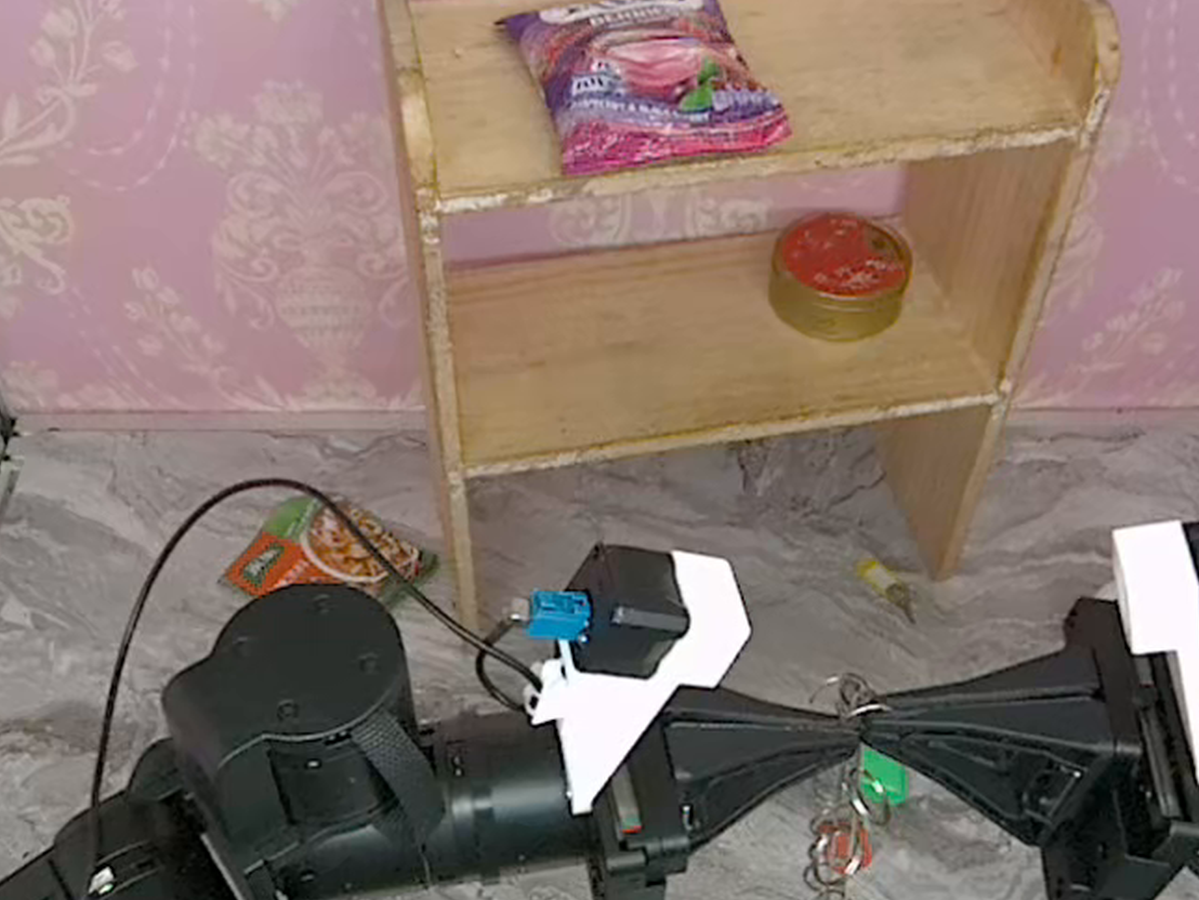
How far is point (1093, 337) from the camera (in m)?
1.21
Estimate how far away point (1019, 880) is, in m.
0.95
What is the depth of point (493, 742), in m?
0.47
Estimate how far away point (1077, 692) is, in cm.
47.4
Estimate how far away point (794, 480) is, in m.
1.19
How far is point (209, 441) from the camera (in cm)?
122.5
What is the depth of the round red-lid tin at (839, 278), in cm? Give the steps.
True size ≈ 9.8 cm
Endpoints: (774, 256), (904, 300)
Size in the image = sqrt((904 - 774)^2 + (300 - 256)^2) = 137 px
Focal length ≈ 1380 px
Depth = focal length * true size / size in the image = 1380 * 9.8 / 137 = 98.7 cm
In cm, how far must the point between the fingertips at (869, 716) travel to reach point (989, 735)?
4.2
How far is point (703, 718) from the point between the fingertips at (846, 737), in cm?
6.0
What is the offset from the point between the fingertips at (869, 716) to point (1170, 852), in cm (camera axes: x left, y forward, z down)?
-8.9, -4.4, 3.9
